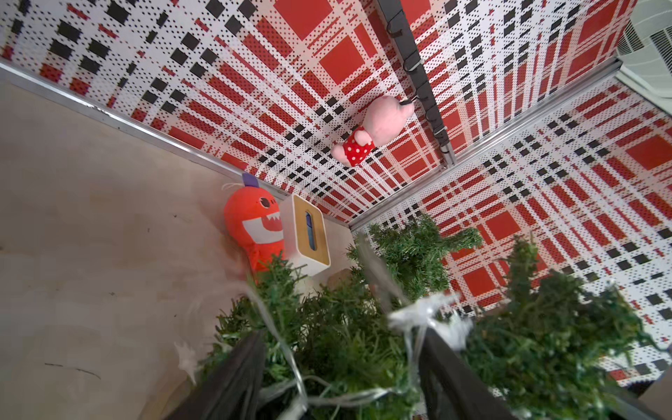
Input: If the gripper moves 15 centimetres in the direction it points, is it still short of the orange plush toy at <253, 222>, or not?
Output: Yes.
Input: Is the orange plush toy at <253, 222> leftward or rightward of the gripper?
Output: Left.
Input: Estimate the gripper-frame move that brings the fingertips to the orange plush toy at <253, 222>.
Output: Left: 15.5 centimetres; down: 12.6 centimetres; forward: 30.5 centimetres.
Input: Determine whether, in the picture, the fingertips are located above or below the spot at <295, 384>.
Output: Above.
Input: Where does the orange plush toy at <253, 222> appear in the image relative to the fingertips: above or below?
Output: Above.
